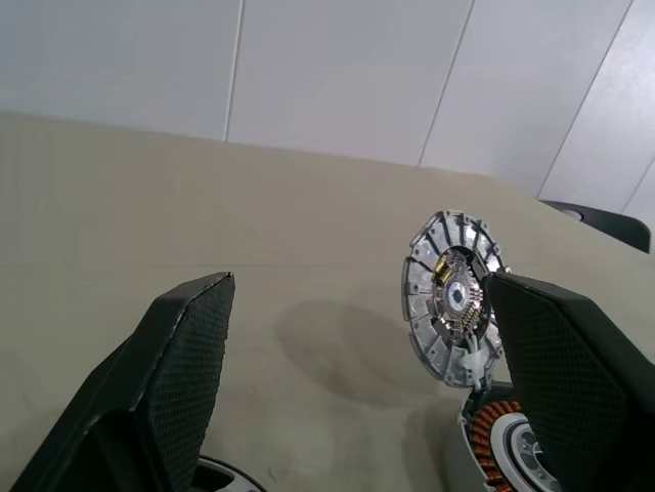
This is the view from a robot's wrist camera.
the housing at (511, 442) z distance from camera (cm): 18.8
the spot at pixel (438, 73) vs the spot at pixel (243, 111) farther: spot at pixel (438, 73)
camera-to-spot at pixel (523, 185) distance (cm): 93.9
